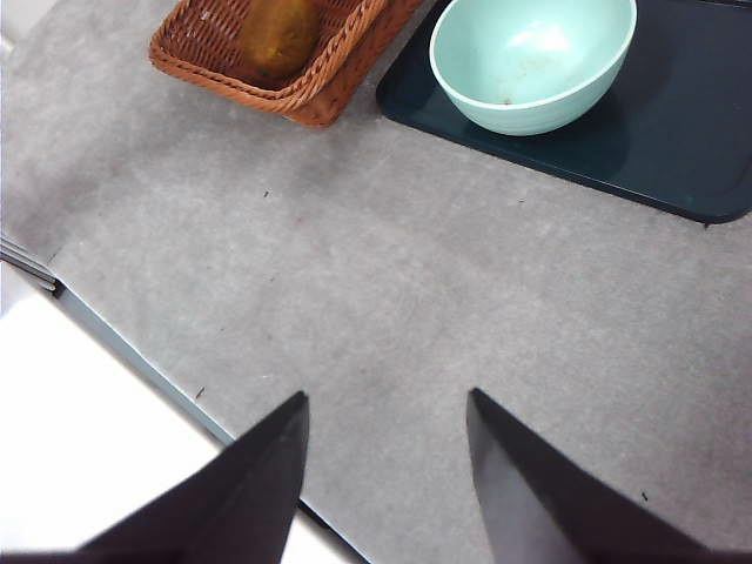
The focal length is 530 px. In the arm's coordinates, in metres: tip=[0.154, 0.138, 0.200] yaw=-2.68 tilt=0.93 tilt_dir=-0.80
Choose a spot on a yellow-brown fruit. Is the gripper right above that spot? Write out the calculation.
Yellow-brown fruit: at (279, 35)
Spot straight below the gripper: (516, 496)
Gap right in the picture ≈ -0.137 m
Gap up in the picture ≈ 0.334 m
Picture right, in the arm's axes = (cos(yaw), sin(yaw)) = (cos(-2.68), sin(-2.68)) = (-0.895, -0.445)
Picture up, in the arm's axes = (-sin(yaw), cos(yaw)) = (0.445, -0.895)
Move = gap right × picture right + gap up × picture up = -0.137 × (-0.895, -0.445) + 0.334 × (0.445, -0.895) = (0.271, -0.238) m
Goal = tip + move = (0.154, 0.138) + (0.271, -0.238) = (0.425, -0.100) m
Length of the move = √(0.271² + (-0.238)²) = 0.361 m
Lined up (within 0.02 m)? 0.361 ≥ 0.02, so no
